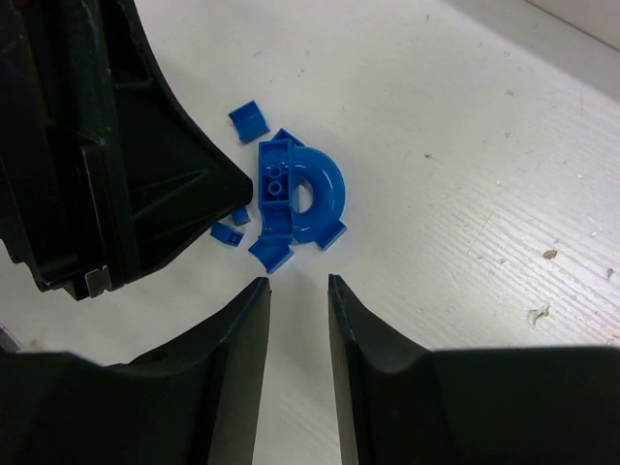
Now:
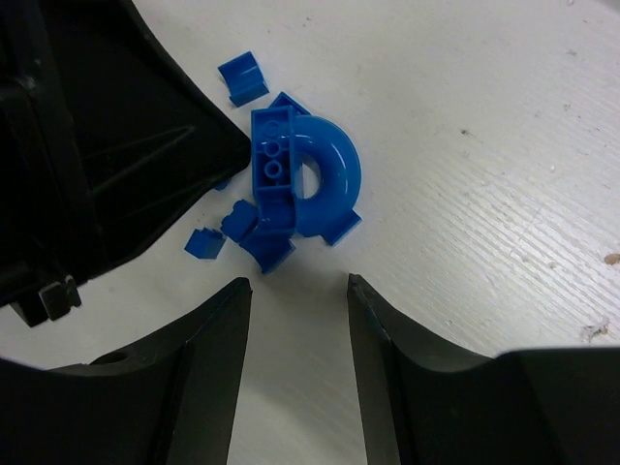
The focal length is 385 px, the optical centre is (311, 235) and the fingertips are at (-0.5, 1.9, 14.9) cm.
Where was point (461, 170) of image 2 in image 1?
[426, 186]
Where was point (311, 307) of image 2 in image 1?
[307, 301]
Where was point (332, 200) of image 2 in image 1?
[322, 213]
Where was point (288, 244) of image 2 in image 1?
[287, 249]
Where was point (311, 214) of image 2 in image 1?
[305, 225]
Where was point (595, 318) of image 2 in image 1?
[538, 303]
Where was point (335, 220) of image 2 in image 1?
[325, 229]
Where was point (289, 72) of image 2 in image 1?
[287, 112]
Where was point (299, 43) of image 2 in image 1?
[295, 90]
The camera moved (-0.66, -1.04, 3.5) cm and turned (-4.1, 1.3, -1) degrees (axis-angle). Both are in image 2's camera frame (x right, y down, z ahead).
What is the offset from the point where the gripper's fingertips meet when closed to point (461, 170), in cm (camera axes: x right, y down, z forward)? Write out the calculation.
Match in image 1: (426, 186)
Lens distortion: small
With the camera's turn undone = (426, 186) rotated by (4.1, -1.3, 1) degrees = (419, 160)
Parallax in x = 419 - 461 = -42 px
Pixels from centre = 419 - 311 = 108 px
Depth = (focal length * move right - pixels from centre * move ahead) / parallax = (385 * (-0.66) - 108 * 3.5) / (-42) = (-254.1 - 378) / (-42) = -632.1 / (-42) = 15.1 cm
Right of the camera = (x - centre x) * depth / focal length = (461 - 311) * 15.1 / 385 = 5.9 cm
Down from the camera = (y - centre y) * depth / focal length = (170 - 235) * 15.1 / 385 = -2.5 cm
Offset = (right, down, depth) - fingertips = (5.9, -2.5, 15.1) - (-0.5, 1.9, 14.9) = (6.4, -4.4, 0.2) cm
Would the fingertips close on that exact spot? no
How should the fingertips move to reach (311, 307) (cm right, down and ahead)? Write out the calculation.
Match in image 1: (307, 301)
Lens distortion: small
With the camera's turn undone = (307, 301) rotated by (4.1, -1.3, 1) degrees = (297, 273)
Parallax in y = 273 - 307 = -34 px
Pixels from centre = 273 - 235 = 38 px
Depth = (focal length * move down - pixels from centre * move ahead) / parallax = (385 * (-1.04) - 38 * 3.5) / (-34) = (-400.4 - 133) / (-34) = -533.4 / (-34) = 15.7 cm
Right of the camera = (x - centre x) * depth / focal length = (311 - 311) * 15.7 / 385 = 0.0 cm
Down from the camera = (y - centre y) * depth / focal length = (307 - 235) * 15.7 / 385 = 2.9 cm
Offset = (right, down, depth) - fingertips = (0.0, 2.9, 15.7) - (-0.5, 1.9, 14.9) = (0.5, 1.0, 0.8) cm
Would the fingertips close on that exact spot? maybe
